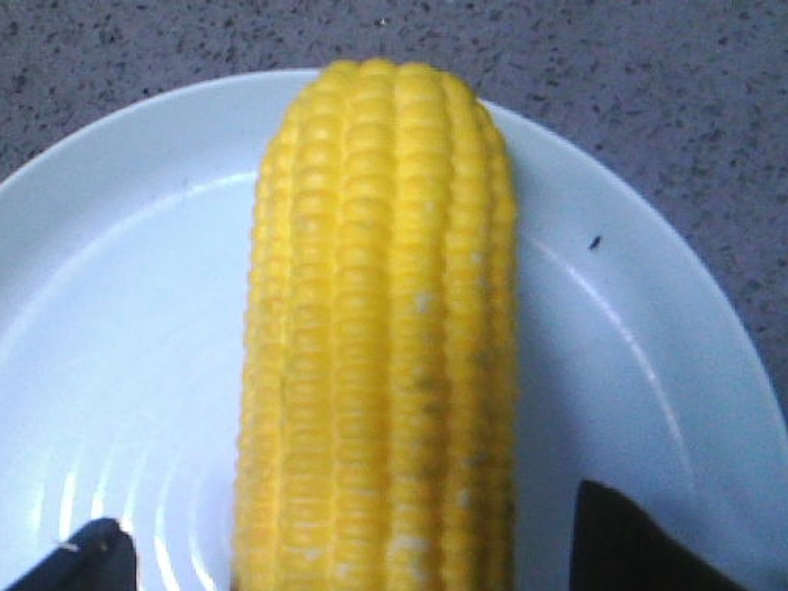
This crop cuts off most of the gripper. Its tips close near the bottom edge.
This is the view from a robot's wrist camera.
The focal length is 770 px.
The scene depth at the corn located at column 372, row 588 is 0.11m.
